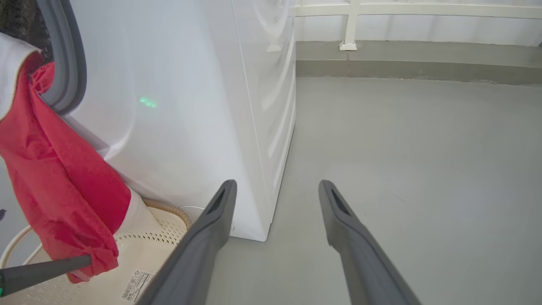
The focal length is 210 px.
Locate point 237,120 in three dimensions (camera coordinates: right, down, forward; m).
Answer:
(-0.035, -0.051, 0.214)

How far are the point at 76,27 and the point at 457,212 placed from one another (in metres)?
0.70

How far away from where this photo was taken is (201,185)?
0.993 ft

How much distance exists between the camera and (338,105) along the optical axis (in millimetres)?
783

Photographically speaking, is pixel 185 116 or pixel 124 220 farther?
pixel 124 220

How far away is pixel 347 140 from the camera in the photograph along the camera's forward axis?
652mm

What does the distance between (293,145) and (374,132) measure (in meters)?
0.27

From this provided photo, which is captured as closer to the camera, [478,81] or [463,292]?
[463,292]

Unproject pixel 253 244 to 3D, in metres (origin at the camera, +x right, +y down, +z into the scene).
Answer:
(-0.038, 0.163, 0.451)

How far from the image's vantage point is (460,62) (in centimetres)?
78.9

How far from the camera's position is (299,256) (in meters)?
0.43

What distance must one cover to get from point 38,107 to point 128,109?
0.13 m

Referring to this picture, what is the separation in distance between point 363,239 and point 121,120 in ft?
0.98

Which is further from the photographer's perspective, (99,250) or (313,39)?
(313,39)

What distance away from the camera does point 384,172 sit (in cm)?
55.3

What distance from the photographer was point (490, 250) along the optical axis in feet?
1.30

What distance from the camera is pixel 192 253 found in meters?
0.07

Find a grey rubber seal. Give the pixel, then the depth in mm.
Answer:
(67,55), 200 mm
